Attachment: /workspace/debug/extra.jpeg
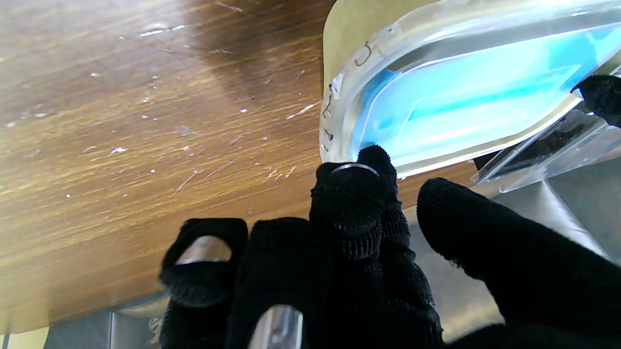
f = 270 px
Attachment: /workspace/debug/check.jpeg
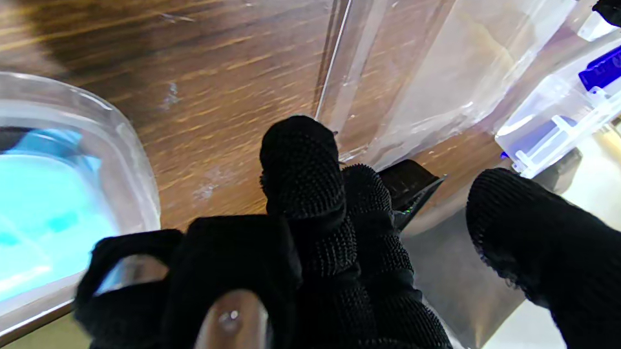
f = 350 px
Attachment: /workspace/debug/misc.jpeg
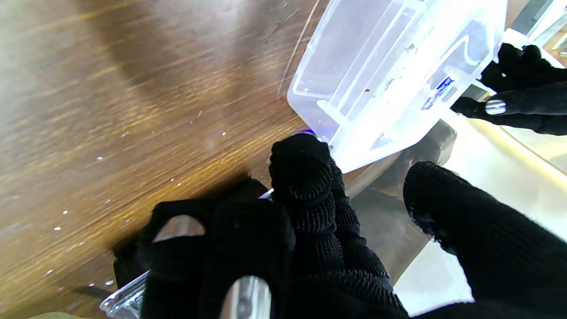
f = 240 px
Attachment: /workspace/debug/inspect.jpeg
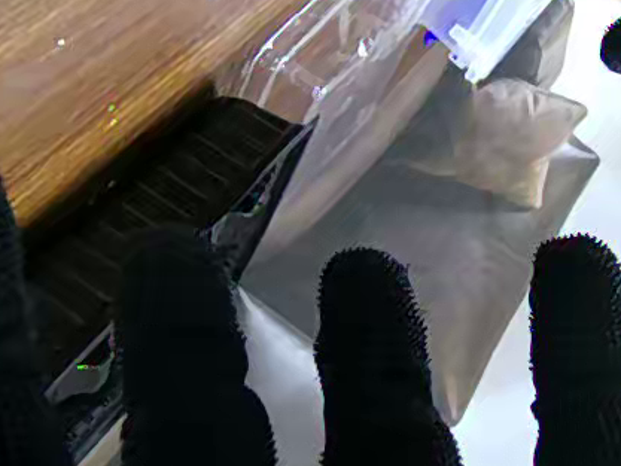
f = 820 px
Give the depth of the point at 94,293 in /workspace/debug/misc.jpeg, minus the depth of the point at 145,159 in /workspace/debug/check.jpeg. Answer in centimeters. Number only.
7.0
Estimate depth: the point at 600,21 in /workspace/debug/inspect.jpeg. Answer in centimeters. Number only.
96.7
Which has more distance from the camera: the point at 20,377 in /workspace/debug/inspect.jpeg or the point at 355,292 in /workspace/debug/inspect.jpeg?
point at 355,292 in /workspace/debug/inspect.jpeg
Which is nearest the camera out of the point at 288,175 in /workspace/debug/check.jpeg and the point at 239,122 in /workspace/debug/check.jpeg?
point at 288,175 in /workspace/debug/check.jpeg
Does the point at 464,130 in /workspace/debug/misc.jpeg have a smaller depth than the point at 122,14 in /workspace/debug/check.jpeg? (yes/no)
no
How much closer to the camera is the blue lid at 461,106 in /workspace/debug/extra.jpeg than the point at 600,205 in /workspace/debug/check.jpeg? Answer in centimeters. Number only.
63.1
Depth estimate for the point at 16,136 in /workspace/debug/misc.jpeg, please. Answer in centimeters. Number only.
9.2
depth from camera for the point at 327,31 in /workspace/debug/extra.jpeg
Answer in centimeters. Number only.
11.8
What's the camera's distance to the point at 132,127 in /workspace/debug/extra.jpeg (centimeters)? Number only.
13.3
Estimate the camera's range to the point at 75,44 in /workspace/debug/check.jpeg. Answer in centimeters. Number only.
8.3
